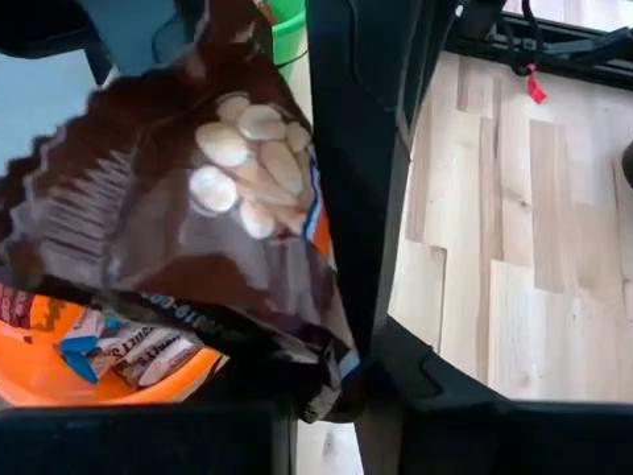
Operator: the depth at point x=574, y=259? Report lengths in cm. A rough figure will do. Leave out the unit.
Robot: 45
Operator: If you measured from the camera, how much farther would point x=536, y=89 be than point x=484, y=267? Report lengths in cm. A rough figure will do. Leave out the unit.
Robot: 12
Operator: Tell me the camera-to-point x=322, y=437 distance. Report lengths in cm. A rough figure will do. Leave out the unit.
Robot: 34
